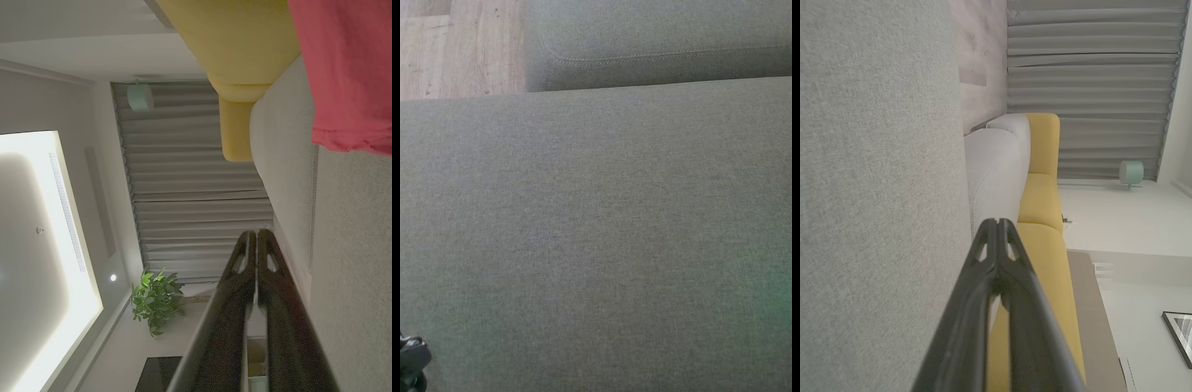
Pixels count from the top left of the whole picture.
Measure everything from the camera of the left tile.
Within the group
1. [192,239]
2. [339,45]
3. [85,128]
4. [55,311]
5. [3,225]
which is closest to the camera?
[339,45]

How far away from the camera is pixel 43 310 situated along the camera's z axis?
8.681 ft

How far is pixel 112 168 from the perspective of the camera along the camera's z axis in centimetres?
400.2

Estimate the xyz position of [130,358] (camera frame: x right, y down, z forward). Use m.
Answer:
(-0.730, 1.826, 3.069)

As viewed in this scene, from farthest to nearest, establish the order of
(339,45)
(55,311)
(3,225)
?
(55,311), (3,225), (339,45)

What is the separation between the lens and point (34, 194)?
106.99 inches

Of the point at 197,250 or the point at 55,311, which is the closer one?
the point at 55,311

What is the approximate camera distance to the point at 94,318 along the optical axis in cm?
336.3

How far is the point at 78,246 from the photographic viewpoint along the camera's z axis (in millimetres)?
3192

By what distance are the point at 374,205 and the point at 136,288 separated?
13.060ft

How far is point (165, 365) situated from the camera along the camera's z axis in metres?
2.851

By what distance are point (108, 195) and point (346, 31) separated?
4151 millimetres

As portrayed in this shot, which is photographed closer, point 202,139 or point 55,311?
point 55,311

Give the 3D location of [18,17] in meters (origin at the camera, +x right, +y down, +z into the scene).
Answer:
(-1.025, -1.040, 1.831)

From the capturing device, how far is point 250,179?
12.573 feet

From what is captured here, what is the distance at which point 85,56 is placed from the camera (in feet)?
7.687

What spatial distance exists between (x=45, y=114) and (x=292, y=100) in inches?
115.81

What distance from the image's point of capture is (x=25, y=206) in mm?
2614

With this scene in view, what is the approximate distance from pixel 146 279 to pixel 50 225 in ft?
4.743

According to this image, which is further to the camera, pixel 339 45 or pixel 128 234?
pixel 128 234

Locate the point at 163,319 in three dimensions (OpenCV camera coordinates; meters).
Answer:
(-0.420, 1.636, 3.582)

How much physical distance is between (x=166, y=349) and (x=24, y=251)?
1.774m

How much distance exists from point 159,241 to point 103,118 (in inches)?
72.49
